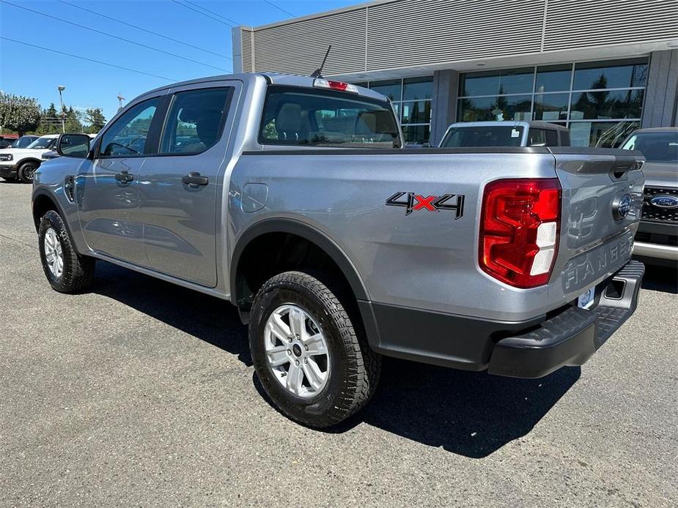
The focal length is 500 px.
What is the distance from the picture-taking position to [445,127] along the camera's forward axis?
61.3ft

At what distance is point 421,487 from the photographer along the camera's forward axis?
229 cm

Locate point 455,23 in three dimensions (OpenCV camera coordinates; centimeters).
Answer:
(384, -762, 1653)

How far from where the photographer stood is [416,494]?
7.38ft

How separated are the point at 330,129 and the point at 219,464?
2392 mm

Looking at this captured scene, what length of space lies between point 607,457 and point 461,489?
2.75 ft

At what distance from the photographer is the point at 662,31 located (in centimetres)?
1295

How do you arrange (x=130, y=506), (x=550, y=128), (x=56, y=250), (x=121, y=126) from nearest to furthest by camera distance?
(x=130, y=506) < (x=121, y=126) < (x=56, y=250) < (x=550, y=128)

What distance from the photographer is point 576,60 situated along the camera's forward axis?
15.6 meters

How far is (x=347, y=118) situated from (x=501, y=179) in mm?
2165

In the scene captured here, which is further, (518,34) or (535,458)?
(518,34)

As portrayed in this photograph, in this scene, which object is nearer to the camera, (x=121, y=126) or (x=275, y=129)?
(x=275, y=129)

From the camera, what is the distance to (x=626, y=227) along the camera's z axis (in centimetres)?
290

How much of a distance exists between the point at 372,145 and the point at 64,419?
9.42 feet

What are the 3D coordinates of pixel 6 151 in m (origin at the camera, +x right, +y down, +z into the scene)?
(-12.26, -3.80, 18.50)

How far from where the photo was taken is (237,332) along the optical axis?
4.16 metres

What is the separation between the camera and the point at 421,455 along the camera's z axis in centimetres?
255

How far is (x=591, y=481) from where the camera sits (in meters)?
2.36

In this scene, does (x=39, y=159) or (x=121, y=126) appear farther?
(x=39, y=159)

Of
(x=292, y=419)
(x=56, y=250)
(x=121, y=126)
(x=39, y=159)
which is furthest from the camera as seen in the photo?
(x=39, y=159)

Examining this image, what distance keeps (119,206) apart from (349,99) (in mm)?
2012

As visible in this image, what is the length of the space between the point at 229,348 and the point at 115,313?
1.43m

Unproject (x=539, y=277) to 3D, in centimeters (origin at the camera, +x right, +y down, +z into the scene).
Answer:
(82, 10, 205)
